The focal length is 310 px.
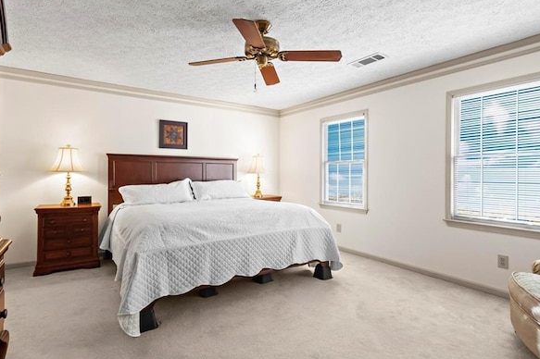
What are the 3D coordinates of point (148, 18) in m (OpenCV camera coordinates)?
(-0.98, -1.30, 2.49)

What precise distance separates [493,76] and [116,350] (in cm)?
406

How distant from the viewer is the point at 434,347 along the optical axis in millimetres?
2156

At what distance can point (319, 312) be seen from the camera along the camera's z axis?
2.68 metres

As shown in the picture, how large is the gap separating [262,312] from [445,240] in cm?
225

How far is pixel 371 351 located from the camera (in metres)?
2.11

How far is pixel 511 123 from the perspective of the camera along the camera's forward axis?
10.0ft

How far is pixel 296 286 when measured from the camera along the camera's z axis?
3270mm

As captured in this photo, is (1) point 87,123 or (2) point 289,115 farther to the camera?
(2) point 289,115

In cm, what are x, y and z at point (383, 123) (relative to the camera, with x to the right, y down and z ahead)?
(152, -76, 422)

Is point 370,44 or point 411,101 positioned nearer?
point 370,44

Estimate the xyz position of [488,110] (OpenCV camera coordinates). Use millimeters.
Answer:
(2237, -708, 3209)

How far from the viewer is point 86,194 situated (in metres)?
4.22

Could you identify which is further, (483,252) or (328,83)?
(328,83)

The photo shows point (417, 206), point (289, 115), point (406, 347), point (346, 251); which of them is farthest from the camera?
point (289, 115)

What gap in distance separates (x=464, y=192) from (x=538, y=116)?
0.98 m

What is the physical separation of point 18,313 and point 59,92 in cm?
272

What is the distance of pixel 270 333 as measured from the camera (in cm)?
232

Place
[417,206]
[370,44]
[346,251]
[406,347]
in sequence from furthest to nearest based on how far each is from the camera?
[346,251] → [417,206] → [370,44] → [406,347]

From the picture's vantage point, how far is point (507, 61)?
304 cm

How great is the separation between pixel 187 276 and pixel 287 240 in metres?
1.08

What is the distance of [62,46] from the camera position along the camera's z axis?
3.05 metres

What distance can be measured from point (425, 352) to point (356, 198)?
2.78m
